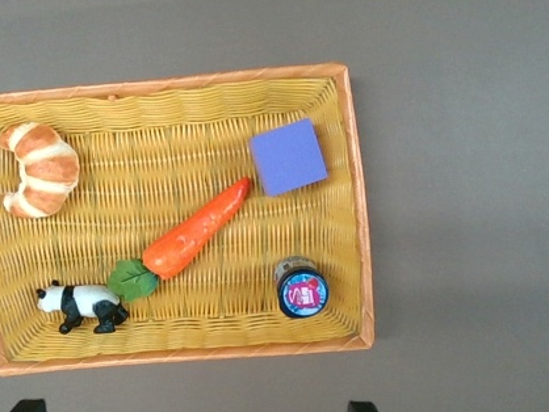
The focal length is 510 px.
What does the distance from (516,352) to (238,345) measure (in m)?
0.32

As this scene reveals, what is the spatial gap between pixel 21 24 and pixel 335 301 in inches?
17.81

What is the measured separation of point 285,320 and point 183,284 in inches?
4.73

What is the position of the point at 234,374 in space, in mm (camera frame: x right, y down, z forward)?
(-46, 193, 569)

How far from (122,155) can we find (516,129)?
1.407 ft

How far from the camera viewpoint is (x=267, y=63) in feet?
1.83

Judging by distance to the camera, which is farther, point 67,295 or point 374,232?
point 374,232

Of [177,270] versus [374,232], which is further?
[374,232]

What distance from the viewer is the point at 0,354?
498mm

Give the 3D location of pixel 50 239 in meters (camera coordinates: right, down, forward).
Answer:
(-0.249, 0.037, 0.544)

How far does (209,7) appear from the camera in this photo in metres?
0.55

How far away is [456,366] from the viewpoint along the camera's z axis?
0.59 m

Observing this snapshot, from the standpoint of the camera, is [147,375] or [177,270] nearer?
[177,270]

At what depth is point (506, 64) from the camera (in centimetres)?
57.7

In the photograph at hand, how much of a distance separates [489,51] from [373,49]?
0.12 meters

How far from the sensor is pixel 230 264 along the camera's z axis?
56.0 centimetres

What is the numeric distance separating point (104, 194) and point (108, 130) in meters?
0.07

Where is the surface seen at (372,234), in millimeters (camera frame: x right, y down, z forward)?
(107, 32, 574)

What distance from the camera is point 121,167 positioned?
547mm

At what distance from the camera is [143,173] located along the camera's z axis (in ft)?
1.80

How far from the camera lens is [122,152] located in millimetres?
546
